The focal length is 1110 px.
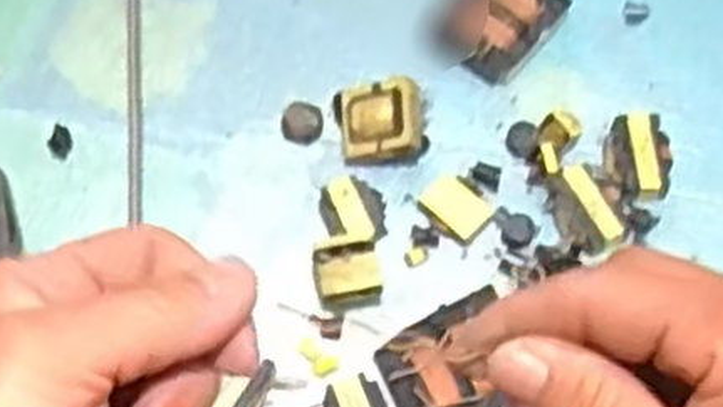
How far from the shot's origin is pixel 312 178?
534 mm

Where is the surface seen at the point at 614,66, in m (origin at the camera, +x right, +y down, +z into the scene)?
(0.127, -0.069, 0.558)

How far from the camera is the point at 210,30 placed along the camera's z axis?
575mm

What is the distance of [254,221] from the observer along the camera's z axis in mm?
528

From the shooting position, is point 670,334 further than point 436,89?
No

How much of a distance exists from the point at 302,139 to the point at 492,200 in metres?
0.096

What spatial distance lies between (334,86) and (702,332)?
33.6 centimetres

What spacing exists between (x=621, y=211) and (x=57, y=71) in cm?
28.5

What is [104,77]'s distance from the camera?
1.844 feet

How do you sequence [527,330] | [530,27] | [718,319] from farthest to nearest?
[530,27] > [527,330] > [718,319]

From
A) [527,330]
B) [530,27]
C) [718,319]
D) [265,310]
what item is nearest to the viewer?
[718,319]

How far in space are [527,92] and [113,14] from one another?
0.215 m

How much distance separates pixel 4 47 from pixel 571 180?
290mm

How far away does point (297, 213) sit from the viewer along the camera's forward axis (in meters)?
0.528

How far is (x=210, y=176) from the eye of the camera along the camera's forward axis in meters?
0.539

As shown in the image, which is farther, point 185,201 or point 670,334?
point 185,201

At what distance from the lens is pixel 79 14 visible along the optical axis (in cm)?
57.9

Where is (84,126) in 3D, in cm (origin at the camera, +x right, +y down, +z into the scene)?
(-13.5, -3.8, 55.1)

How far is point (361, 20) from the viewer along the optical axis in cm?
57.1

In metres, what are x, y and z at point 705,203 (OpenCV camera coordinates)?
(0.163, 0.000, 0.524)

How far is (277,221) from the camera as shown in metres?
0.527

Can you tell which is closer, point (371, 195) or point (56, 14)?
point (371, 195)

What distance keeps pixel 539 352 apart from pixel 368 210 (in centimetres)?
26.2
